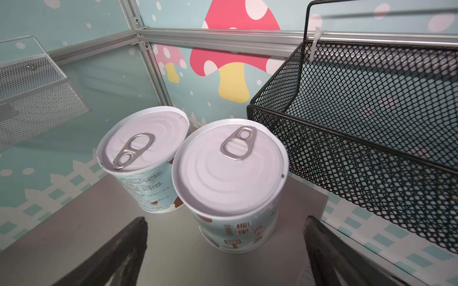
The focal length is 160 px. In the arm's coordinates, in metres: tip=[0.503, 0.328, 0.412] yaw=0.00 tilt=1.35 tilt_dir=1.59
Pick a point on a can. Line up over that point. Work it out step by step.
Can: at (229, 169)
Where the gripper would land: (223, 228)
Gap right in the image ≈ 0.006 m
Gap up in the image ≈ 0.025 m
Image right, in the arm's axes = (cos(yaw), sin(yaw)) = (cos(0.00), sin(0.00)) = (1.000, 0.000)
Image up, in the arm's axes = (-sin(yaw), cos(yaw)) = (0.000, 1.000)
Move = gap right × image right + gap up × image up = 0.006 × (1.000, 0.000) + 0.025 × (0.000, 1.000) = (0.006, 0.025) m
New position = tip + move = (0.503, 0.328) + (0.006, 0.025) = (0.509, 0.353) m
Distance to move = √(0.006² + 0.025²) = 0.026 m
Already lined up (within 0.02 m)? 0.026 ≥ 0.02, so no
